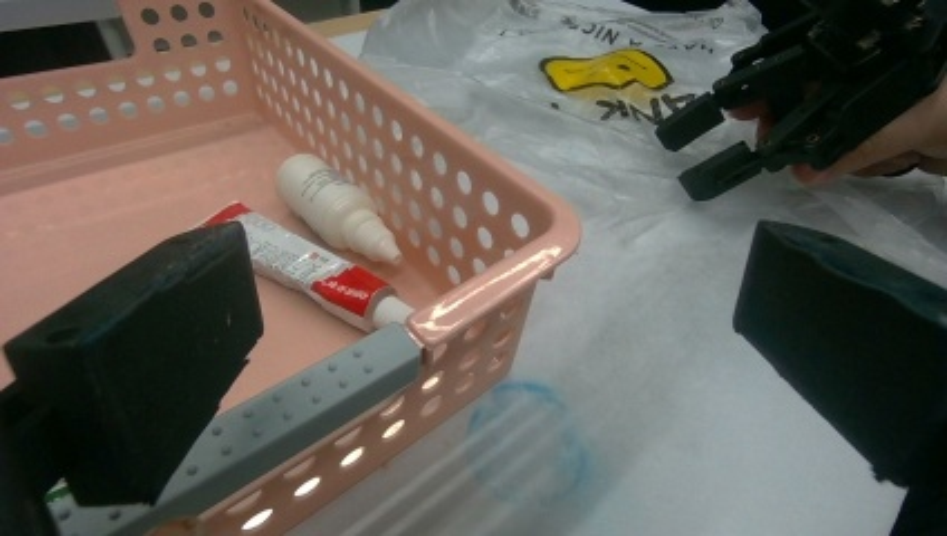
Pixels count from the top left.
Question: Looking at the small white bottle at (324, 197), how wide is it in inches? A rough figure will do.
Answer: About 1 in.

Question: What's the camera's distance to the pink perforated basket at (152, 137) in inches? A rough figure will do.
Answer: Depth: 12 in.

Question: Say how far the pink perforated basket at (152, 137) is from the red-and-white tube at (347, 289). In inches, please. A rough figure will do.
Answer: Close to 8 in.

